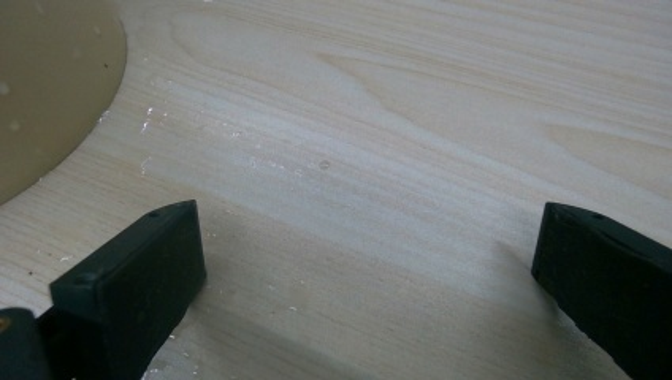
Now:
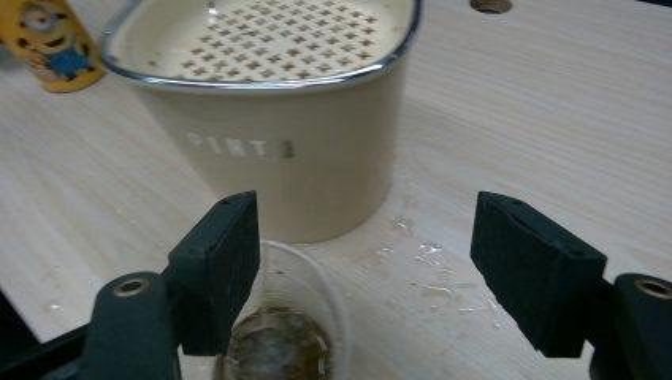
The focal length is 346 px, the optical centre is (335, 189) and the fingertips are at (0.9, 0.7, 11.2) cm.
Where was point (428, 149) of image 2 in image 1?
[200, 16]
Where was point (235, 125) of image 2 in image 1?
out of view
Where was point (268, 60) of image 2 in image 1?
out of view
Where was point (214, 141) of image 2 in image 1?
out of view
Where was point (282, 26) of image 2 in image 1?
out of view
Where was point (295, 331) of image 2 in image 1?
out of view
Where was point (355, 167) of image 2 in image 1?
out of view
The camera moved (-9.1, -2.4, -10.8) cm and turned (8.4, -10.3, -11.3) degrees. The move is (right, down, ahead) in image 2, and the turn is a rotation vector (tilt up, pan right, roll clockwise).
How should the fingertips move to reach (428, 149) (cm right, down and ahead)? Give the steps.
Match in image 1: (200, 16)
Lens distortion: small
Corrected for the turn = (200, 16) rotated by (-8.4, 10.3, 11.3) degrees = (301, 66)
Disparity in x = 301 - 428 = -127 px
Pixels from centre = 301 - 335 = -34 px
Depth = (focal length · move right - pixels from centre · move ahead) / disparity = (346 · (-9.1) - (-34) · (-10.8)) / (-127) = (-3148.6 - 367.2) / (-127) = -3515.8 / (-127) = 27.7 cm
Right of the camera = (x - centre x) · depth / focal length = (428 - 335) · 27.7 / 346 = 7.4 cm
Down from the camera = (y - centre y) · depth / focal length = (149 - 189) · 27.7 / 346 = -3.2 cm
Offset = (right, down, depth) - fingertips = (7.4, -3.2, 27.7) - (0.9, 0.7, 11.2) = (6.5, -3.9, 16.5) cm
If I closed now, would that point be between the fingertips? no
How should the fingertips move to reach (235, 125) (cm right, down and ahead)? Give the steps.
Match in image 1: out of view, so can't triangulate
Depth ≈ 14.2 cm
Right of the camera = (x - centre x) · depth / focal length = (235 - 335) · 14.2 / 346 = -4.1 cm
Down from the camera = (y - centre y) · depth / focal length = (125 - 189) · 14.2 / 346 = -2.6 cm
Offset = (right, down, depth) - fingertips = (-4.1, -2.6, 14.2) - (0.9, 0.7, 11.2) = (-5.0, -3.3, 3.0) cm
If I closed now, would that point be between the fingertips? no
